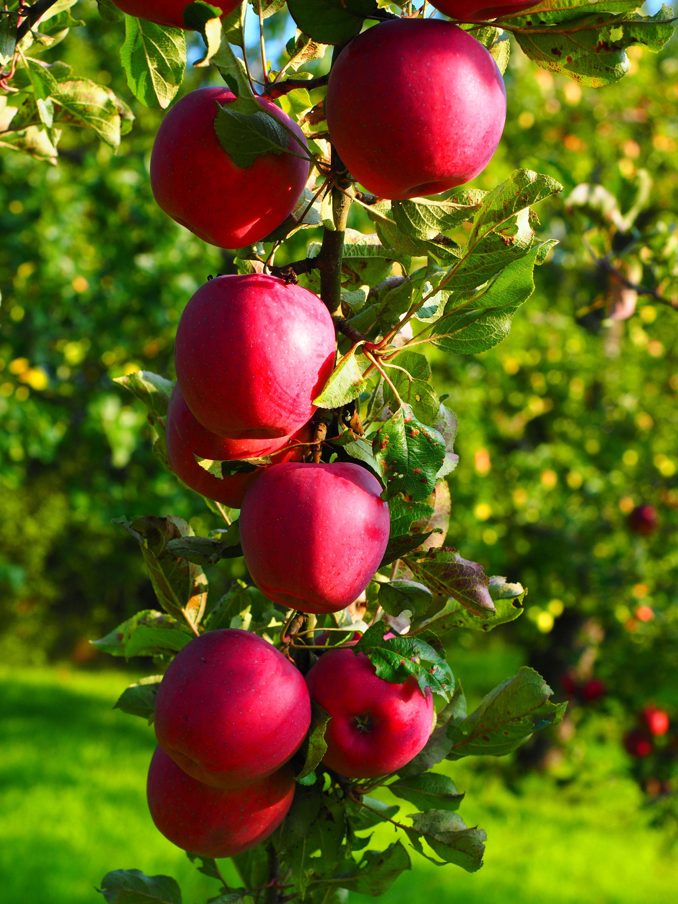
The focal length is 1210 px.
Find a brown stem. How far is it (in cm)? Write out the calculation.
Pixel: (292, 85)
Opposite edges: (263, 91), (328, 77)
Size in the image = √((328 − 263)² + (91 − 77)²) = 66 px
True size ≈ 3.0 cm
Distance = focal length × true size ÷ size in the image = 1210 × 3.0 ÷ 66 = 55.0 cm
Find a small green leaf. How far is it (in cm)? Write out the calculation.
Pixel: (505, 717)
Opposite edges: (447, 754), (550, 689)
Size in the image = √((550 − 447)² + (754 − 689)²) = 122 px
True size ≈ 6.2 cm
Distance = focal length × true size ÷ size in the image = 1210 × 6.2 ÷ 122 = 61.5 cm
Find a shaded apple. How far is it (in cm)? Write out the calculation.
Pixel: (415, 107)
Opposite edges: (354, 176), (475, 39)
Size in the image = √((475 − 354)² + (176 − 39)²) = 183 px
True size ≈ 7.5 cm
Distance = focal length × true size ÷ size in the image = 1210 × 7.5 ÷ 183 = 49.6 cm
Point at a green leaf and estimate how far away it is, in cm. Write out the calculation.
Pixel: (486, 308)
Opposite edges: (442, 350), (557, 243)
Size in the image = √((557 − 442)² + (350 − 243)²) = 157 px
True size ≈ 7.2 cm
Distance = focal length × true size ÷ size in the image = 1210 × 7.2 ÷ 157 = 55.5 cm
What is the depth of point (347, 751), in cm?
57.7
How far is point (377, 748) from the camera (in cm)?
57.4
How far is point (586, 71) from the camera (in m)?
0.519
